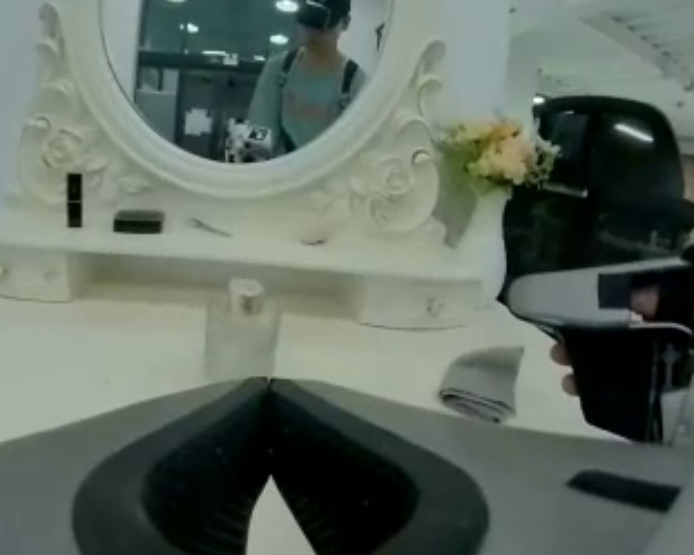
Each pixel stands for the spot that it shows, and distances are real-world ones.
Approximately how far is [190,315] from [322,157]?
0.275 meters

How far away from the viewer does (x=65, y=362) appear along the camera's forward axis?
0.244m

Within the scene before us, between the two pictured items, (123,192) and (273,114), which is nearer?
(123,192)

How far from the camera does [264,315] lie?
0.278m

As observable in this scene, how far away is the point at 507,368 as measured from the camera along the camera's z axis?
0.361 meters

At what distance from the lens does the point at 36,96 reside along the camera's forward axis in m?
0.295

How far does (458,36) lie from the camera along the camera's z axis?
0.469m

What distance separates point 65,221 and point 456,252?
1.918 ft

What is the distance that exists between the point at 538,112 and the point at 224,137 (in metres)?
0.632

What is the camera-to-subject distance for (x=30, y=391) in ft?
0.659

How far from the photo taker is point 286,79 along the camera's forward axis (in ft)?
1.452

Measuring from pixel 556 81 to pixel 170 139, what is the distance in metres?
4.740

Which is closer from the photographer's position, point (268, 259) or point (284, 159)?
point (268, 259)

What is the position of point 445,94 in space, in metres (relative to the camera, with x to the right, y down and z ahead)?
(0.166, -0.280, 0.489)

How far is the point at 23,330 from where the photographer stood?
0.839ft

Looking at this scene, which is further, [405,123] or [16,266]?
[405,123]

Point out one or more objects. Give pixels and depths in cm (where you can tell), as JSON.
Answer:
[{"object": "container", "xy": [248, 328], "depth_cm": 26.8}, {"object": "black chair", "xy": [605, 170]}, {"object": "folded grey cloth", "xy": [480, 380], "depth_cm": 34.0}]

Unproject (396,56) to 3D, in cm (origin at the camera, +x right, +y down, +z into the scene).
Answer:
(8.6, -31.8, 43.6)
